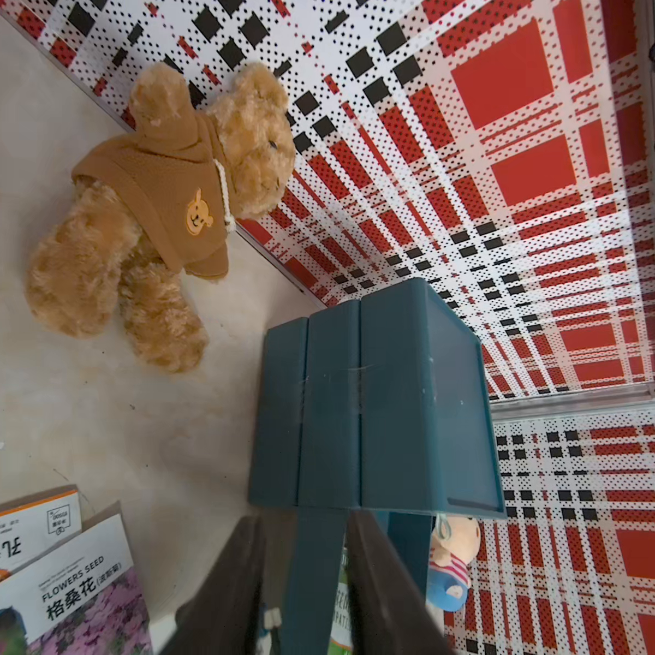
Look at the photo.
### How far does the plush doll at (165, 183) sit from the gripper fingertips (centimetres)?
29.6 cm

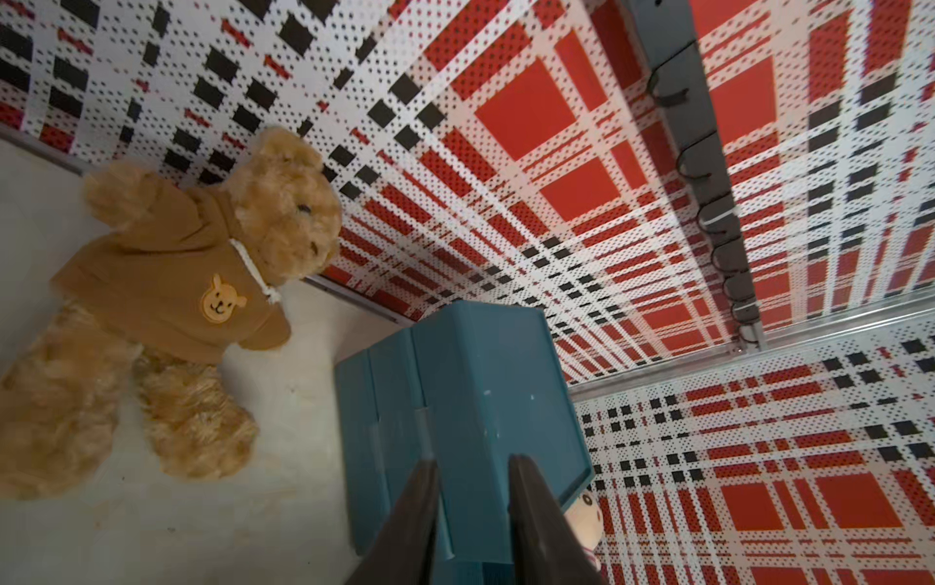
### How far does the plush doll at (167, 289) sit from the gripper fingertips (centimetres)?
28.1 cm

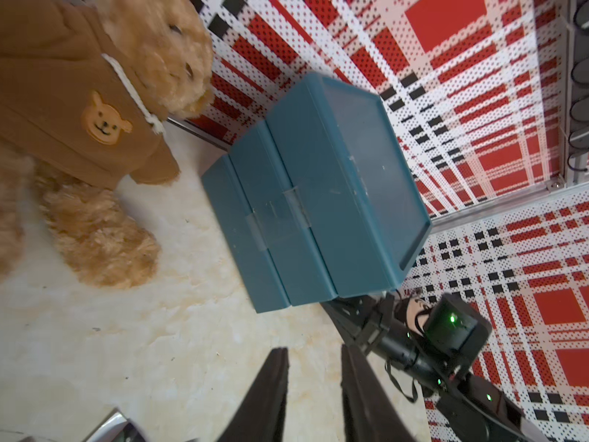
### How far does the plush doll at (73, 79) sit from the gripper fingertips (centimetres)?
25.7 cm

